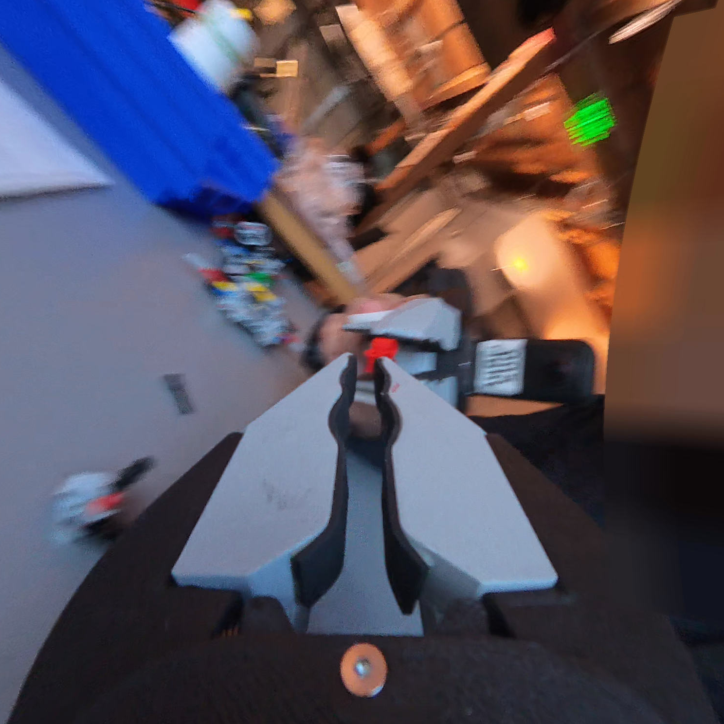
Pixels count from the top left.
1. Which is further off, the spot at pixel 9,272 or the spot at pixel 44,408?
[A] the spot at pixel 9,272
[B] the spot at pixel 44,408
A
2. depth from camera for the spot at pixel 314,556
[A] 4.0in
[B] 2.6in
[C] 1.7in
B
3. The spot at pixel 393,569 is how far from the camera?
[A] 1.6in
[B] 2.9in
B
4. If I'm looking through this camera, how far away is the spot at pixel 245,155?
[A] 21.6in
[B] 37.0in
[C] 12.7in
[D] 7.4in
A
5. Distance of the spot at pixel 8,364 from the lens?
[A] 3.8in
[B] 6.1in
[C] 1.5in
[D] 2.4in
B
